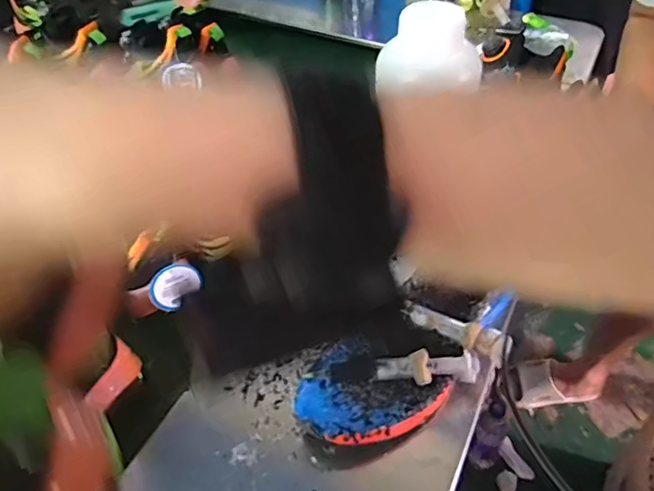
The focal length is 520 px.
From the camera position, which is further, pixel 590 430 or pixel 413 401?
pixel 590 430

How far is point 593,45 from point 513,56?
357 mm

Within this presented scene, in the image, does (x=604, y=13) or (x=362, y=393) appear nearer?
(x=362, y=393)

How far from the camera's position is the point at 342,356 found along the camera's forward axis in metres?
0.462

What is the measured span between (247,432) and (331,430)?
0.075 m

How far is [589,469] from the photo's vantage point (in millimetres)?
973

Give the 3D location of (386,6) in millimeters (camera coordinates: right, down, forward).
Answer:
(128, -511, 1063)

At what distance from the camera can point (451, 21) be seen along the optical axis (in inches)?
16.06

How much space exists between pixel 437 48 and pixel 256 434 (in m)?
0.352

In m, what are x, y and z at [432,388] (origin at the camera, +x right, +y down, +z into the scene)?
(0.089, 0.117, 0.437)

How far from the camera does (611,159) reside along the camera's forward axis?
17.9cm

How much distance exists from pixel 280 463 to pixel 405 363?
0.409 ft

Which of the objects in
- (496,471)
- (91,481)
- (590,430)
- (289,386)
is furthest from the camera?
(496,471)

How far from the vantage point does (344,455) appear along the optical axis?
43.1 cm

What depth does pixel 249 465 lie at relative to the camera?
16.95 inches

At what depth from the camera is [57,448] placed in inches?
6.55

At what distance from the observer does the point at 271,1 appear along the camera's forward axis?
1234mm

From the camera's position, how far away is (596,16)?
1143 mm

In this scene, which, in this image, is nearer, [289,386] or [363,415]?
[363,415]

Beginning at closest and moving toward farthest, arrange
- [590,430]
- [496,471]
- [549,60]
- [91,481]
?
[91,481], [549,60], [590,430], [496,471]

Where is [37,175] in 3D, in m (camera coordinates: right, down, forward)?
(-0.054, -0.014, 0.101)

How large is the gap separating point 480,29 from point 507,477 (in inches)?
34.68

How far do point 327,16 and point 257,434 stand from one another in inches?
36.89
